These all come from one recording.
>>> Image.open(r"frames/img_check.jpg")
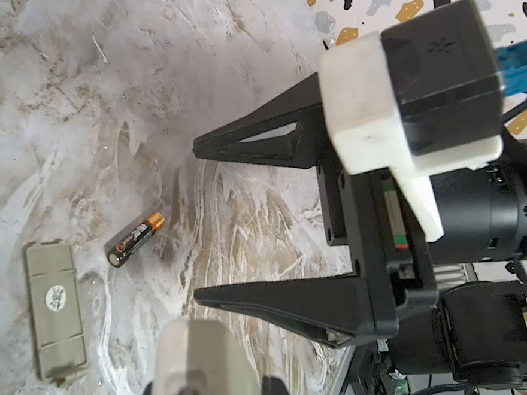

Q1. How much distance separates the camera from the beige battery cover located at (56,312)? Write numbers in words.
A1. Eighteen centimetres

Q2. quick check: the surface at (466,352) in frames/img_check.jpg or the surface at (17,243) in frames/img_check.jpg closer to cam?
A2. The surface at (17,243) in frames/img_check.jpg

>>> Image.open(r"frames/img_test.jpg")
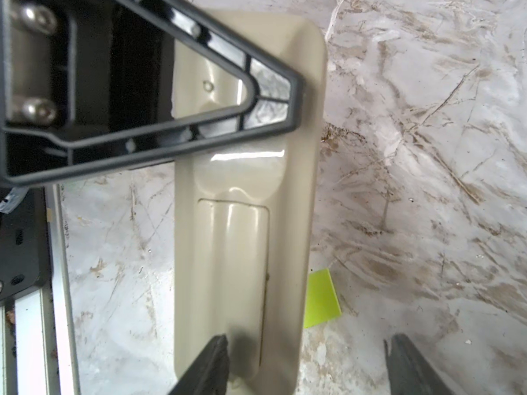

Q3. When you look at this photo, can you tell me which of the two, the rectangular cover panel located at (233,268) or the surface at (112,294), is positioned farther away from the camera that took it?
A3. The surface at (112,294)

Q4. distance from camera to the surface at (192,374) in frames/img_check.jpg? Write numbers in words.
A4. Seven centimetres

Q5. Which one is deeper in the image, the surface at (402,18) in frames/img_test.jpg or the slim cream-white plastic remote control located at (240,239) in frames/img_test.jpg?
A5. The surface at (402,18) in frames/img_test.jpg

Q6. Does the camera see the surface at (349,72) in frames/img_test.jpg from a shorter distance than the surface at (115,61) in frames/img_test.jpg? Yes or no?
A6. No

